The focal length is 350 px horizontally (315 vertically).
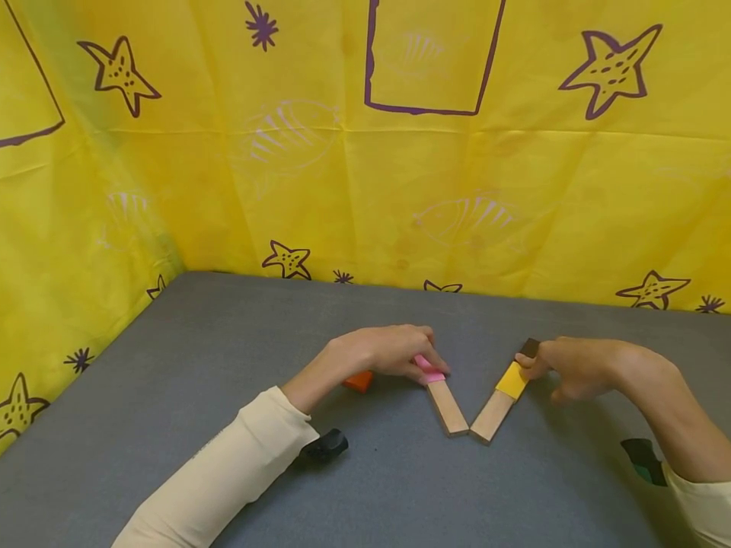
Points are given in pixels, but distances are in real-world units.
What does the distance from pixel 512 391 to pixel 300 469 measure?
11.07 inches

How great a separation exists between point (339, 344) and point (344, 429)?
129 millimetres

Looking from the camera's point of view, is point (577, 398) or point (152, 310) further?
point (152, 310)

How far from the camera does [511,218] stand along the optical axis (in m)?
0.545

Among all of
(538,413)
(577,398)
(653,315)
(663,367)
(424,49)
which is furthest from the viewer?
(653,315)

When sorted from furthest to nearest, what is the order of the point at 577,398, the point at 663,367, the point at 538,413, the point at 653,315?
1. the point at 653,315
2. the point at 538,413
3. the point at 577,398
4. the point at 663,367

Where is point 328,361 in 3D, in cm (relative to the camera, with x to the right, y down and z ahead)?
(-3.9, 10.3, 37.6)

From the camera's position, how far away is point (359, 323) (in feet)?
1.944

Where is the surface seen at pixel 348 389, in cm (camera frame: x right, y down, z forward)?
(-2.3, 17.3, 47.6)

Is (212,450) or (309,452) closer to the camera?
(212,450)

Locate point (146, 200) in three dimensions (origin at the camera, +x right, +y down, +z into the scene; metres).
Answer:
(-0.387, -0.145, 0.617)

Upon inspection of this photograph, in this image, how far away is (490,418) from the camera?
17.02 inches

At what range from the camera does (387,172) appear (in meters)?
0.514

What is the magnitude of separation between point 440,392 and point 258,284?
38.6 centimetres

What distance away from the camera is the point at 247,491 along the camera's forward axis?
1.080 ft

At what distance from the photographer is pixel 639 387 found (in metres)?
0.315

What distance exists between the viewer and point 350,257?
63.3 centimetres

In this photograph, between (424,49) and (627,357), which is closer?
(627,357)

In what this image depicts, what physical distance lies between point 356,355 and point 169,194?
46.7 cm

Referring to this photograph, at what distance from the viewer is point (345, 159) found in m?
0.516

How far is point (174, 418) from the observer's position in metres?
0.447

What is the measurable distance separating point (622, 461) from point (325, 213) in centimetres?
52.5

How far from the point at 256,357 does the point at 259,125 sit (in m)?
0.376
